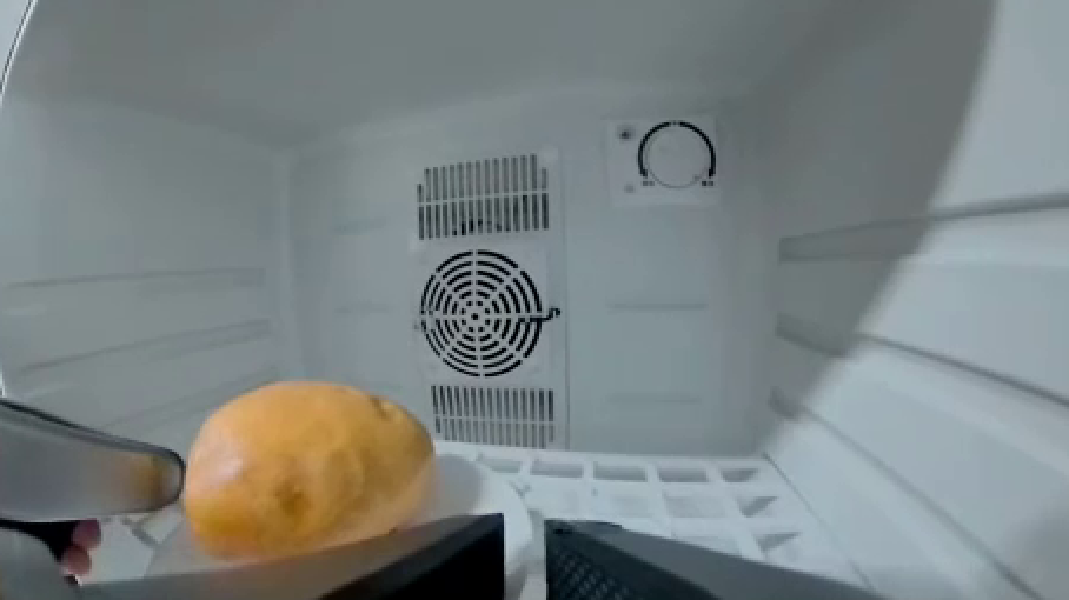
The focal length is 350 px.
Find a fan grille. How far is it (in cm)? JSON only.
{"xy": [486, 314], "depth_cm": 21.1}
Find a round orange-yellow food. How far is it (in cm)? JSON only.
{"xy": [311, 464], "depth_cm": 9.3}
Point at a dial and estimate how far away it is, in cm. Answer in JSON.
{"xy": [674, 154], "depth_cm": 18.3}
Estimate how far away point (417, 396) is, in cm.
25.2
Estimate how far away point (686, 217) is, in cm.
18.8
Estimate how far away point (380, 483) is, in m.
0.118
